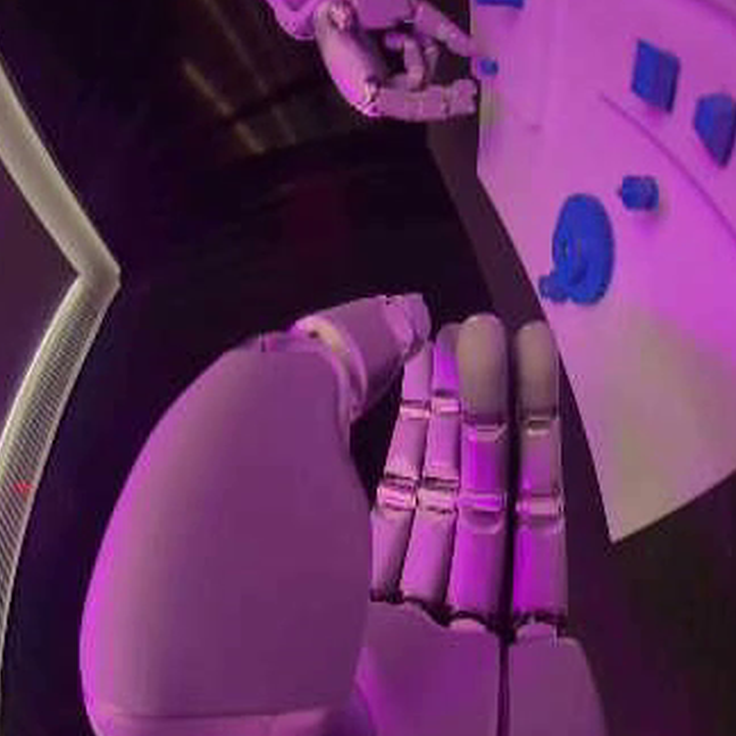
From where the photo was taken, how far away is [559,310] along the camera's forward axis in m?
0.242

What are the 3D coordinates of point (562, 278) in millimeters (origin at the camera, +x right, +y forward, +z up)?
(142, 203, 56)

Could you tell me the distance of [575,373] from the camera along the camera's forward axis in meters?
0.224

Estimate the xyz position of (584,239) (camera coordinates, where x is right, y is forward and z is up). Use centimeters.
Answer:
(14.1, 17.2, 7.0)

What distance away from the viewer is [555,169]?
206mm

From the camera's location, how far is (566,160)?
0.187 meters

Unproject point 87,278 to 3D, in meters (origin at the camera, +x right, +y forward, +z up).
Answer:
(-1.131, 0.935, 0.343)

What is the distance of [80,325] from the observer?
0.937 meters

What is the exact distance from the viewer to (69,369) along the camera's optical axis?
35.24 inches

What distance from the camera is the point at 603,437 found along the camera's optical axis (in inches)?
7.36

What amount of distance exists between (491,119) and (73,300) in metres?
1.461

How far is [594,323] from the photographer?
192 mm

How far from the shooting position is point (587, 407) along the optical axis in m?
0.209
